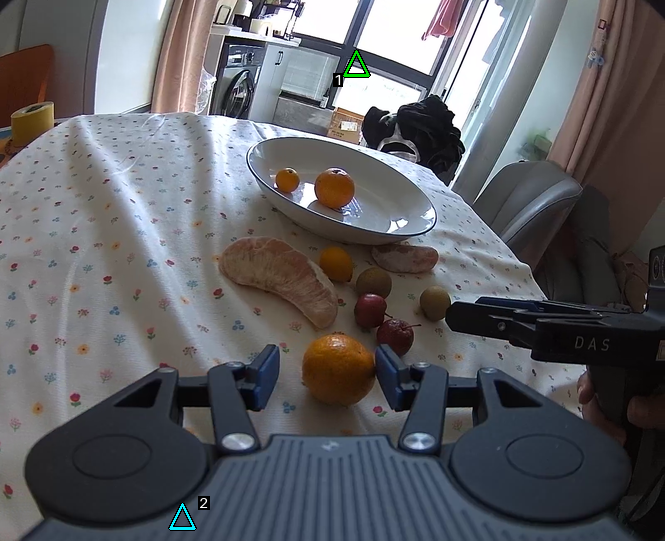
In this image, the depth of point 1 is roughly 224.9 cm.
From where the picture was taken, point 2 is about 3.6 cm away.
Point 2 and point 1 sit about 295.3 cm from each other.
